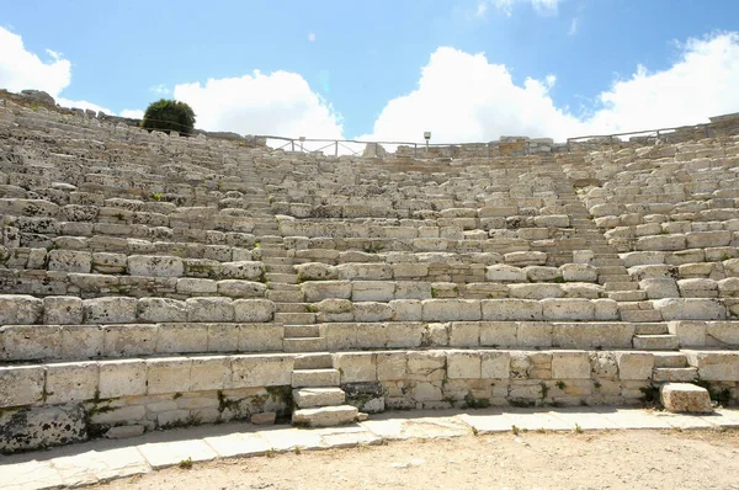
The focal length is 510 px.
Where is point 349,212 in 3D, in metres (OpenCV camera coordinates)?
(-0.45, -0.73, 11.52)

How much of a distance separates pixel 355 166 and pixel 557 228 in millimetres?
6956

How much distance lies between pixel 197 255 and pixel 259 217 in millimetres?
2321

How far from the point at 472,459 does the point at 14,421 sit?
473 centimetres

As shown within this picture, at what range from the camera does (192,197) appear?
1070cm

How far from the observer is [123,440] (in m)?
5.69

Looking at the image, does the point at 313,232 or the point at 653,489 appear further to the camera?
the point at 313,232

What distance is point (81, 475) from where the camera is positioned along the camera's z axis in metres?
4.69

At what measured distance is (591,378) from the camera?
7480mm

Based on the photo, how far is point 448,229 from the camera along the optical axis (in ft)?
36.4

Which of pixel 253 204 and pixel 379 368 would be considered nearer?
pixel 379 368

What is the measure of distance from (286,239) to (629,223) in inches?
289

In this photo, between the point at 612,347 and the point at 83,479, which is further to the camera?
the point at 612,347

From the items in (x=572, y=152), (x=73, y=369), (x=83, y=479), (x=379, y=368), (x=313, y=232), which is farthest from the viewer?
(x=572, y=152)

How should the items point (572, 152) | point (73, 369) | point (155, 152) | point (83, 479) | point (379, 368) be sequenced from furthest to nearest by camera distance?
point (572, 152) → point (155, 152) → point (379, 368) → point (73, 369) → point (83, 479)

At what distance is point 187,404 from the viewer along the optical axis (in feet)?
20.5

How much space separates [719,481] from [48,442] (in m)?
6.73

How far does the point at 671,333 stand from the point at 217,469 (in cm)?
709

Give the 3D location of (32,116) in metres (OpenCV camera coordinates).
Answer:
(-8.79, -3.36, 13.44)

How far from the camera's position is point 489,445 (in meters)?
5.86

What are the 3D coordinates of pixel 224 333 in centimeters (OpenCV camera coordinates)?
(-195, 119, 695)

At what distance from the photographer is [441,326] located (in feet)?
26.0

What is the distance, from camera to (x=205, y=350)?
6.81 m
